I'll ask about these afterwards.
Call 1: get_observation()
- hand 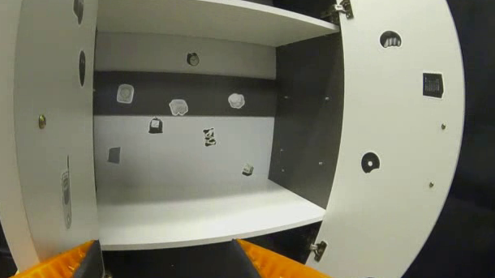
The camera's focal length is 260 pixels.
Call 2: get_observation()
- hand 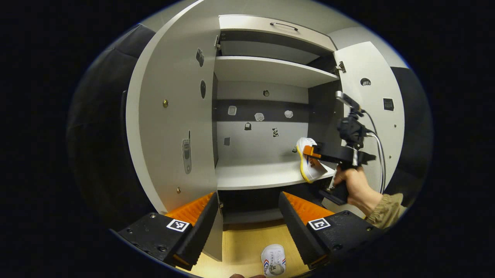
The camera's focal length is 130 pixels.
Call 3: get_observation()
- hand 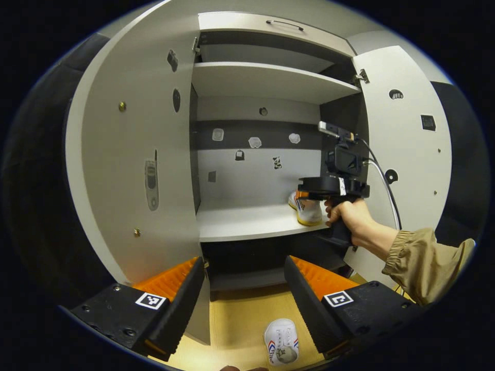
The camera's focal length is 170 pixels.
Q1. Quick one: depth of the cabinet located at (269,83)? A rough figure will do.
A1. Around 0.35 m.

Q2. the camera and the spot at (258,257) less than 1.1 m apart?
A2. Yes.

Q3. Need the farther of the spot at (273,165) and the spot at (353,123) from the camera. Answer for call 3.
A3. The spot at (273,165).

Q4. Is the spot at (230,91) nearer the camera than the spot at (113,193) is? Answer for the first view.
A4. No.

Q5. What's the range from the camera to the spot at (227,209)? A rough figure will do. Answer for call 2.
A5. Around 0.43 m.

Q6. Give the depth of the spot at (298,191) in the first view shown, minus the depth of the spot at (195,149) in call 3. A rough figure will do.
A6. 0.08 m.

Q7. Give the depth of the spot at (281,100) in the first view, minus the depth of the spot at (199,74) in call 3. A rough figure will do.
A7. 0.36 m.

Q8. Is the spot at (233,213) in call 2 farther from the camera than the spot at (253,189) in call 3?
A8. No.

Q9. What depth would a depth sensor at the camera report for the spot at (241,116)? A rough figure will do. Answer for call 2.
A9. Around 0.54 m.

